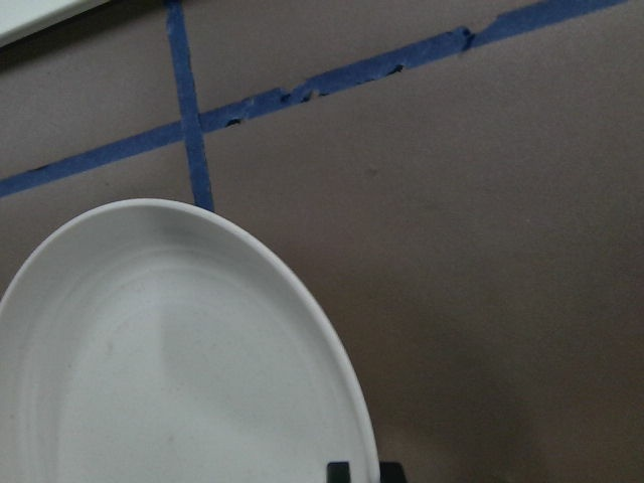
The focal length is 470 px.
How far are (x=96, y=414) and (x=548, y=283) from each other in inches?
8.24

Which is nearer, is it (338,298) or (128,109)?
(338,298)

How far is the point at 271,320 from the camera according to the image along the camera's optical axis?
0.191 metres

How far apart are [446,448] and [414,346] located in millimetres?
39

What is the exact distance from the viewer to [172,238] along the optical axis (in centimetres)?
20.1

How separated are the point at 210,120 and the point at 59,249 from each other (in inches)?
3.45

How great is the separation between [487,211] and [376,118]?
5.7 centimetres

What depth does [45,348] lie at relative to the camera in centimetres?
22.6

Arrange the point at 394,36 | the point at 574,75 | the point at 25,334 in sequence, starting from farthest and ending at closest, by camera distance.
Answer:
the point at 25,334 → the point at 394,36 → the point at 574,75

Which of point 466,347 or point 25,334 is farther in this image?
point 25,334

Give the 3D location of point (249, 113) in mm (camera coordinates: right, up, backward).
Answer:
(-33, 56, -205)

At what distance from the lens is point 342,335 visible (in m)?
0.188

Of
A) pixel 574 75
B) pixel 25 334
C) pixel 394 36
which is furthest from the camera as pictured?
pixel 25 334

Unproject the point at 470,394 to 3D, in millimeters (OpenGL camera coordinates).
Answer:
(54, -57, -171)

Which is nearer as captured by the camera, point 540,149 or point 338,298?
point 540,149

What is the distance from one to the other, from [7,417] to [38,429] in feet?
0.052

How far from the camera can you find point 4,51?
0.253 m

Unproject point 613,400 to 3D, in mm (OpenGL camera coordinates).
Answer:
(98, -55, -157)

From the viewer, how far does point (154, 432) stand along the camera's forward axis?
211 mm

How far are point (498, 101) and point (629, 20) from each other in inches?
1.94

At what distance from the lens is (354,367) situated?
0.609 ft

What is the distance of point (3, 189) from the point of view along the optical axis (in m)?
0.250

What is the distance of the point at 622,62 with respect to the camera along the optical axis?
0.526ft
